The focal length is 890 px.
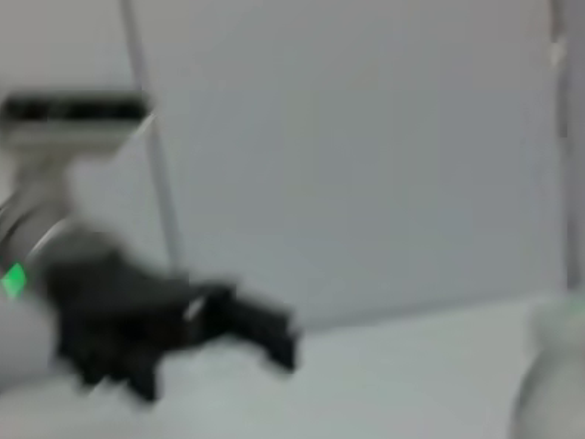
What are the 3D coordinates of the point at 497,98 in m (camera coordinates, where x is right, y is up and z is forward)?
(0.199, 0.118, 0.879)

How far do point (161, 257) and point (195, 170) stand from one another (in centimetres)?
9.0

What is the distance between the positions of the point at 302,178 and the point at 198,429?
0.876 feet

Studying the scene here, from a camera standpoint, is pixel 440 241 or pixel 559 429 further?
pixel 440 241

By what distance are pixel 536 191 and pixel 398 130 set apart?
0.17m

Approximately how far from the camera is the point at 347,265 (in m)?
0.89

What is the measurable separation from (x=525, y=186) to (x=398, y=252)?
145 mm

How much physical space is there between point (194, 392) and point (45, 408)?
13.1 cm

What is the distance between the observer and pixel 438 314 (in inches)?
35.69

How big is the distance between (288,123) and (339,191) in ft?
0.27

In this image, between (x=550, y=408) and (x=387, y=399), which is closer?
(x=550, y=408)

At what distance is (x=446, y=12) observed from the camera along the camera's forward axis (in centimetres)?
84.7

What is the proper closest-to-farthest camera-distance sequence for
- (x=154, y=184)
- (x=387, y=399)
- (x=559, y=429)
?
(x=559, y=429) < (x=387, y=399) < (x=154, y=184)

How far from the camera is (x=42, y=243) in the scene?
1.682 feet

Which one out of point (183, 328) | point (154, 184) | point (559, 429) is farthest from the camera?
point (154, 184)

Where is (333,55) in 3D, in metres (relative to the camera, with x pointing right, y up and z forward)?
(0.037, 0.151, 0.832)

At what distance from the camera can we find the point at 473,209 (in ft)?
2.96

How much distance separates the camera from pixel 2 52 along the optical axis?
767mm

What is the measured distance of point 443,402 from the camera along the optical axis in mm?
708

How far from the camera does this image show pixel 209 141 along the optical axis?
826mm

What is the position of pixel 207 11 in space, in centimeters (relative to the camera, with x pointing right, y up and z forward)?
(-7.4, 18.3, 79.6)

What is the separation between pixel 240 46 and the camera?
0.81 metres
